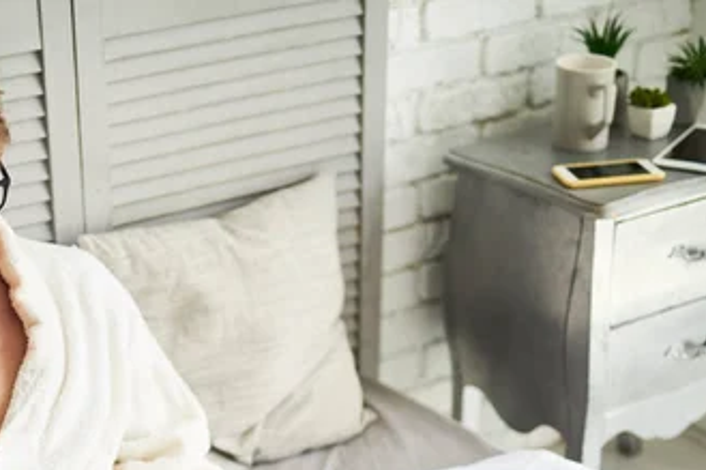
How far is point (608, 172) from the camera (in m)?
2.354
